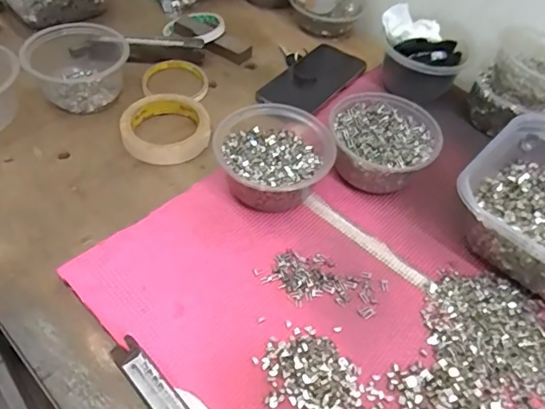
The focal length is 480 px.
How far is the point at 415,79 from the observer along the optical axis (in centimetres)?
59.5

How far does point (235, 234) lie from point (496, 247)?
23.8 cm

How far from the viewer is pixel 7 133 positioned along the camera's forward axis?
530mm

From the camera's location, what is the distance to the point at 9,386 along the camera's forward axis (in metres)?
0.891

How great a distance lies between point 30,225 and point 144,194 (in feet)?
0.360

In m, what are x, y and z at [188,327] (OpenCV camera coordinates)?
(-0.070, 0.102, 0.397)

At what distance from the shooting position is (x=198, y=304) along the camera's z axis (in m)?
0.409

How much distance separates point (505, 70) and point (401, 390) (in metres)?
0.370

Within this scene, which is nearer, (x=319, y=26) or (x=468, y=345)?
(x=468, y=345)

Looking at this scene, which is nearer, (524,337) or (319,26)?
(524,337)

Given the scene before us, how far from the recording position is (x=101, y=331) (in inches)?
15.66

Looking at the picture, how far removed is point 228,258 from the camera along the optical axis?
444mm

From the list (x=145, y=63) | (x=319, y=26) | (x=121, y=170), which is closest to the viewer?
(x=121, y=170)

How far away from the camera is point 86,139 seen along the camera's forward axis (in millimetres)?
539

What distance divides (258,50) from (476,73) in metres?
0.287

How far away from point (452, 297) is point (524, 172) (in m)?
0.173

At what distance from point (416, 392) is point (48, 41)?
1.834 feet

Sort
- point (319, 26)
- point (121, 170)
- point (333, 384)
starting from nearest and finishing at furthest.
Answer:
point (333, 384) < point (121, 170) < point (319, 26)

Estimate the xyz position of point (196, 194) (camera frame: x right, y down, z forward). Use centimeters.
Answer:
(-7.7, -1.0, 48.9)

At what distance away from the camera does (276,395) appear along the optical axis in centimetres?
36.4

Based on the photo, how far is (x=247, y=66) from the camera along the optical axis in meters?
0.656

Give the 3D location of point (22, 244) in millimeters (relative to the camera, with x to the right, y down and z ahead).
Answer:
(-230, 37, 440)

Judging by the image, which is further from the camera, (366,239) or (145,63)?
(145,63)
